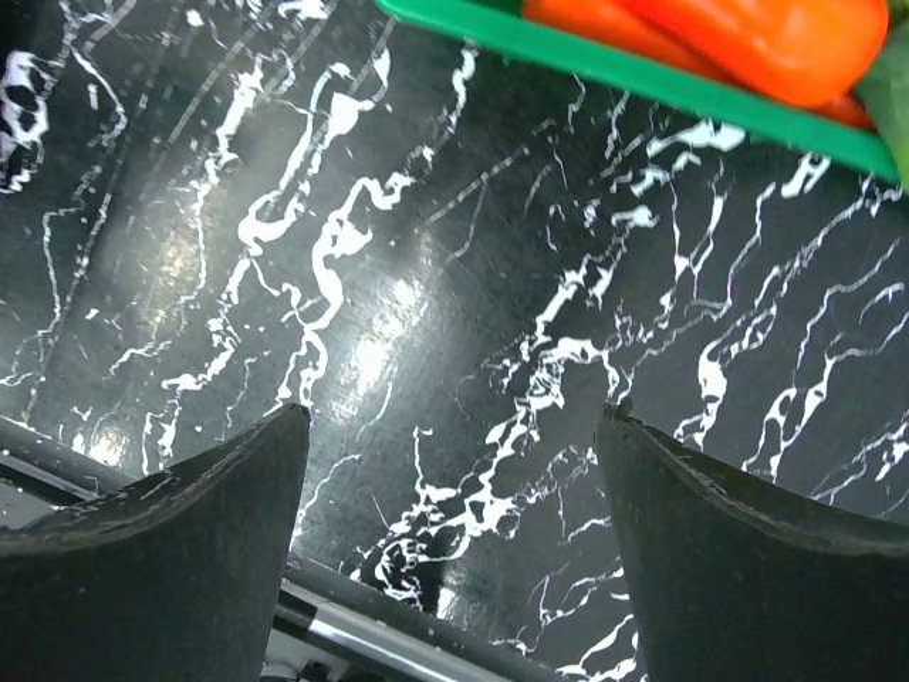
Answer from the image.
Q1. Measured against the orange vegetable at pixel (797, 50), does the green tray at pixel (493, 24) sit left or right in the frame?
A1. Left.

Q2. Does moving the gripper forward 30 cm result in the fingertips stopping short of the green tray at pixel (493, 24)? Return a boolean.
A2. False

Q3. fingertips past the orange vegetable at pixel (797, 50) after moving the gripper 20 cm forward? Return a boolean.
A3. True

